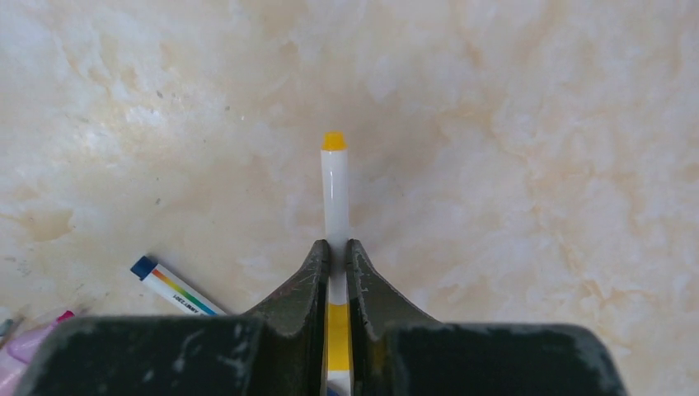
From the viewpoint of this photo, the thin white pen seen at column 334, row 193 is 0.130 metres away.
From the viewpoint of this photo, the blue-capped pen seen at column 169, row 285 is 0.166 metres away.
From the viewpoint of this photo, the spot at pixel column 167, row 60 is 0.155 metres away.
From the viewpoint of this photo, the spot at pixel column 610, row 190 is 0.224 metres away.
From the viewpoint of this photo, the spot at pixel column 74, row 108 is 0.151 metres away.
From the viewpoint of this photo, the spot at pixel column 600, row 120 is 0.212 metres away.
